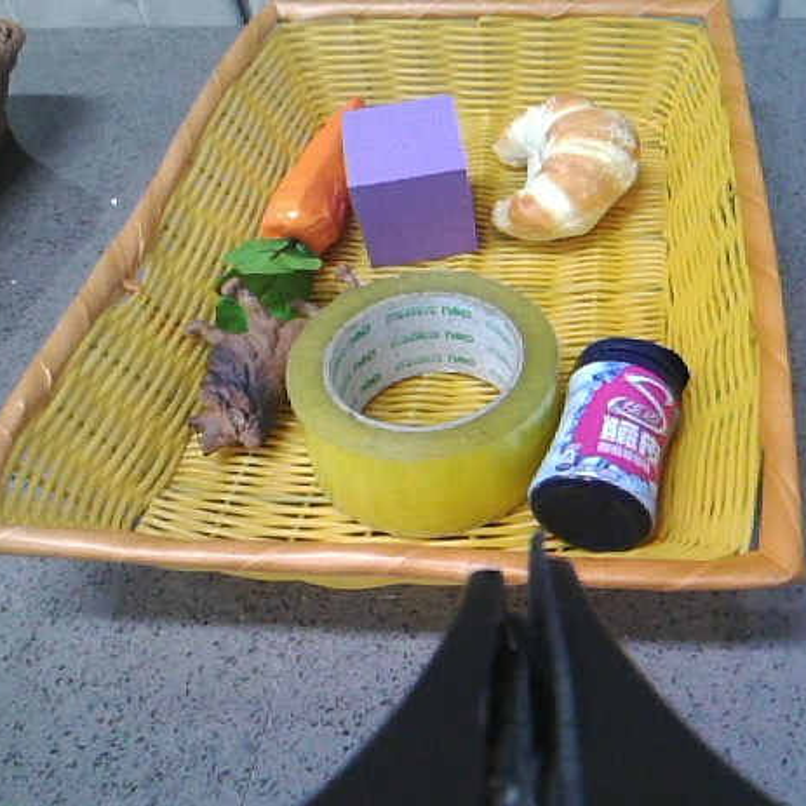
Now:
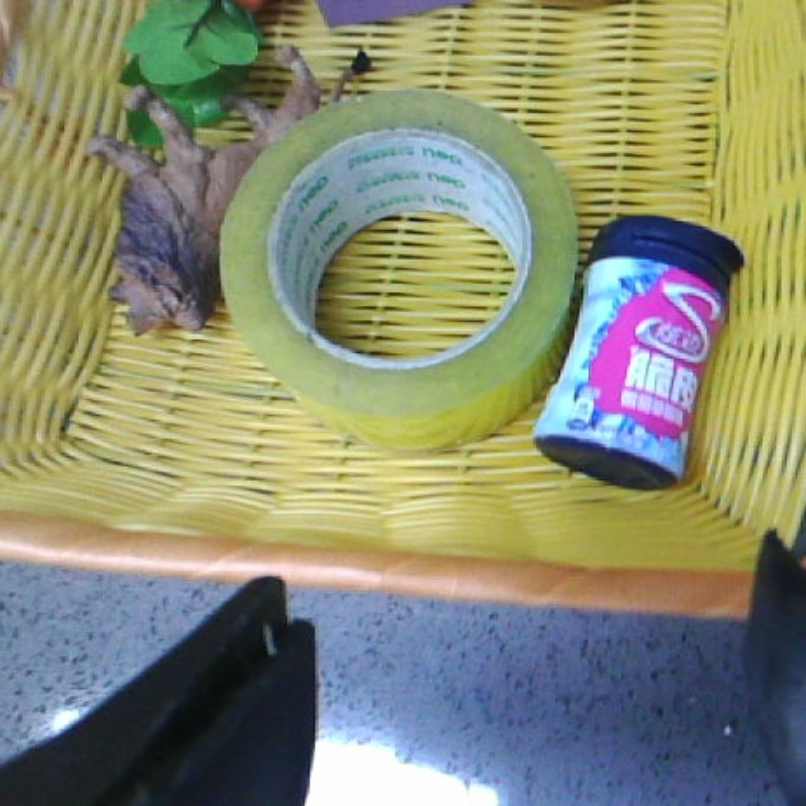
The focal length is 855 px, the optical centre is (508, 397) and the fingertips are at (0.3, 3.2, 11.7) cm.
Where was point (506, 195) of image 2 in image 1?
[504, 330]
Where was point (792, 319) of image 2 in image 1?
[729, 403]
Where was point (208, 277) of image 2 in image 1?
[269, 405]
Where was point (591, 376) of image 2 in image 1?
[573, 437]
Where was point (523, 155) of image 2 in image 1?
[516, 303]
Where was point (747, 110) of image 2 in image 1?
[685, 297]
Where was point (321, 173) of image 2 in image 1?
[365, 321]
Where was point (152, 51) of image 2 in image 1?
[245, 260]
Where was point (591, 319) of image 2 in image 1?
[572, 405]
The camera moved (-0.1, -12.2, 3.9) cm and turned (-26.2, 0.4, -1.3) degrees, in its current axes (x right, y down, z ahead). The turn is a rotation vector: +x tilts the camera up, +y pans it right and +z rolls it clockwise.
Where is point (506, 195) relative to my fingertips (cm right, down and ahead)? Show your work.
In image 1: (504, 330)
Lens distortion: small
With the camera's turn undone = (504, 330) rotated by (26.2, -0.4, 1.3) degrees = (504, -110)
Shift in y = -110 - 195 = -305 px
Pixels from centre = -110 - 397 = -507 px
Depth = (focal length * move down - pixels from centre * move ahead) / shift = (855 * (-12.2) - (-507) * 3.9) / (-305) = (-10431 - (-1977.3)) / (-305) = -8453.7 / (-305) = 27.7 cm
Right of the camera = (x - centre x) * depth / focal length = (506 - 508) * 27.7 / 855 = -0.1 cm
Down from the camera = (y - centre y) * depth / focal length = (195 - 397) * 27.7 / 855 = -6.5 cm
Offset = (right, down, depth) - fingertips = (-0.1, -6.5, 27.7) - (0.3, 3.2, 11.7) = (-0.4, -9.7, 16.0) cm
Between the fingers? no
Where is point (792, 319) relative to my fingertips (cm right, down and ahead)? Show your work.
In image 1: (729, 403)
Lens distortion: small
With the camera's turn undone = (729, 403) rotated by (26.2, -0.4, 1.3) degrees = (751, -10)
Shift in y = -10 - 319 = -329 px
Pixels from centre = -10 - 397 = -407 px
Depth = (focal length * move down - pixels from centre * move ahead) / shift = (855 * (-12.2) - (-407) * 3.9) / (-329) = (-10431 - (-1587.3)) / (-329) = -8843.7 / (-329) = 26.9 cm
Right of the camera = (x - centre x) * depth / focal length = (792 - 508) * 26.9 / 855 = 8.9 cm
Down from the camera = (y - centre y) * depth / focal length = (319 - 397) * 26.9 / 855 = -2.5 cm
Offset = (right, down, depth) - fingertips = (8.9, -2.5, 26.9) - (0.3, 3.2, 11.7) = (8.6, -5.7, 15.2) cm
Between the fingers? no
